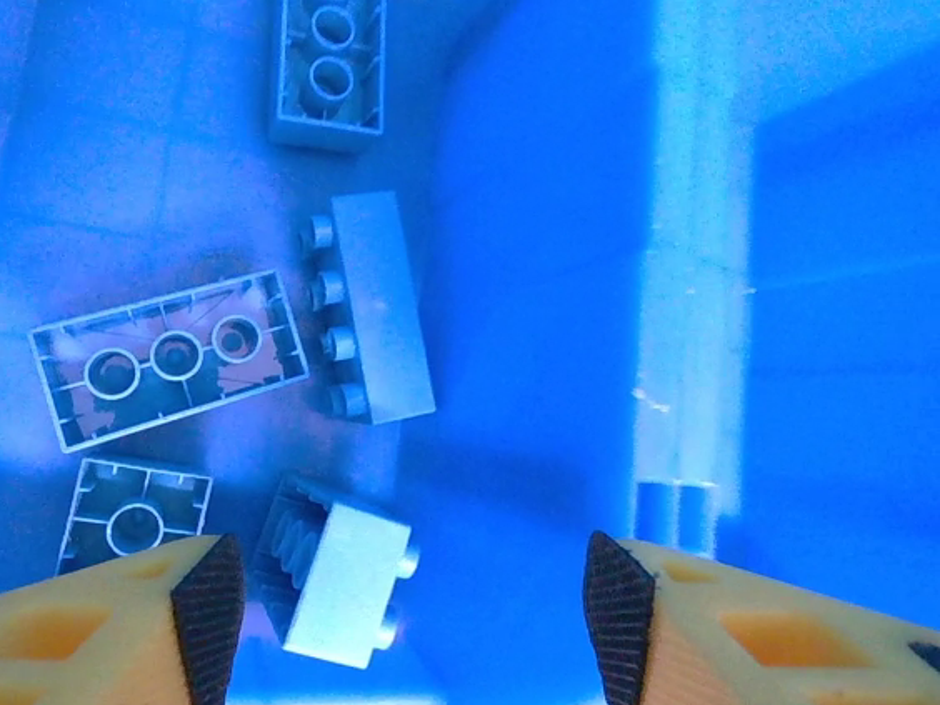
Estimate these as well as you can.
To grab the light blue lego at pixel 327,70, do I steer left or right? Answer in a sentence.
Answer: That's left.
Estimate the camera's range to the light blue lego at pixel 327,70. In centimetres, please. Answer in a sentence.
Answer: I'd say 19.4 centimetres.
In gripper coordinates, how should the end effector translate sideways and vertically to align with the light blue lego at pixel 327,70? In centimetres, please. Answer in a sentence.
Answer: Move 2.8 centimetres left and 5.5 centimetres up.
